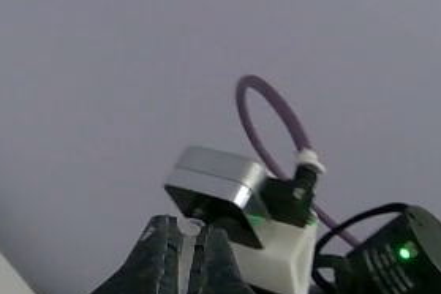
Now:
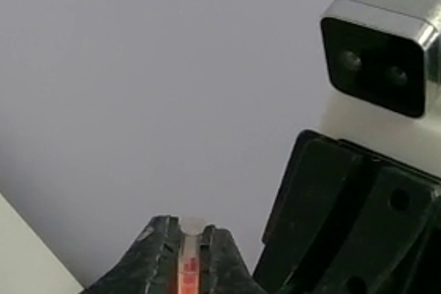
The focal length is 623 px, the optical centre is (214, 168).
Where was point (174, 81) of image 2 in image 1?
[145, 98]
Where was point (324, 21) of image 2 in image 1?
moved
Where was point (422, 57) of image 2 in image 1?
moved
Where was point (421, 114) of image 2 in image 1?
moved
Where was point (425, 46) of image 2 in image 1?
moved
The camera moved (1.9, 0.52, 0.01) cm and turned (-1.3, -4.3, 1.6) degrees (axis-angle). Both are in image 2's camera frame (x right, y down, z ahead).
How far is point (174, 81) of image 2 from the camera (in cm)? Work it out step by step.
Match in image 1: (145, 98)
Lens distortion: small
With the camera's turn undone = (145, 98) rotated by (1.3, 4.3, -1.6) degrees = (190, 85)
Shift in x = 190 − 174 = 16 px
Pixels from centre = 190 − 214 = -24 px
Depth = (focal length × move right − pixels from centre × move ahead) ÷ shift = (623 × 1.9 − (-24) × 0.01) ÷ 16 = (1183.7 − (-0.24)) ÷ 16 = 1183.94 ÷ 16 = 74.0 cm
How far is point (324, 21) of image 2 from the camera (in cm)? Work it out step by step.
Match in image 1: it moved, so can't triangulate
Estimated depth ≈ 22.8 cm
